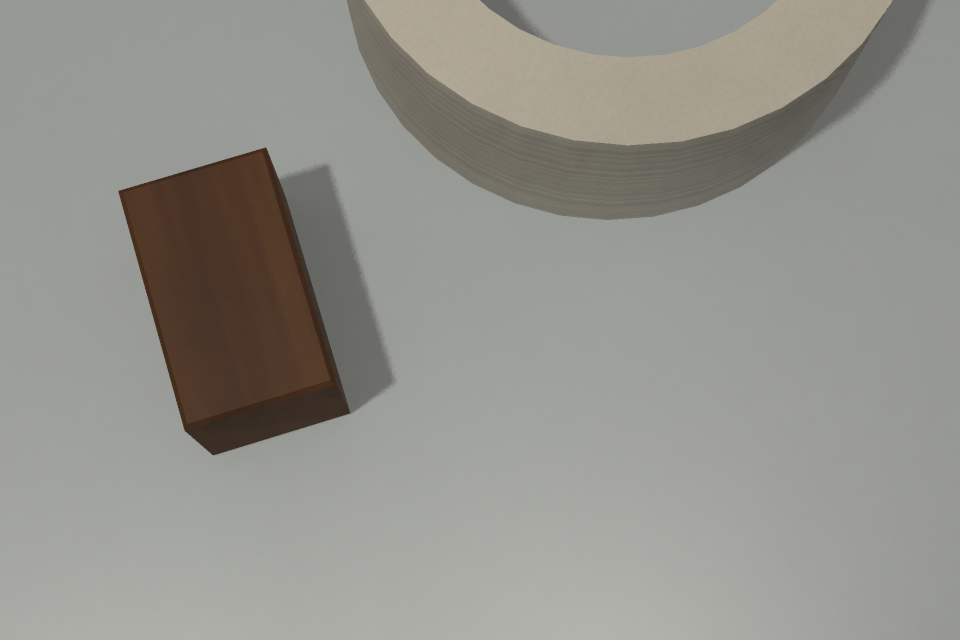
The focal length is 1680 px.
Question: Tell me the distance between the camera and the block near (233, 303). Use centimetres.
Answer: 30

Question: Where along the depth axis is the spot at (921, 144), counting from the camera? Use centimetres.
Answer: 34

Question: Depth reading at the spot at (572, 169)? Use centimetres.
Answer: 31

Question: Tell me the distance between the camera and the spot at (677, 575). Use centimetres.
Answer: 32

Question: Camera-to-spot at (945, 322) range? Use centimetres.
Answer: 33

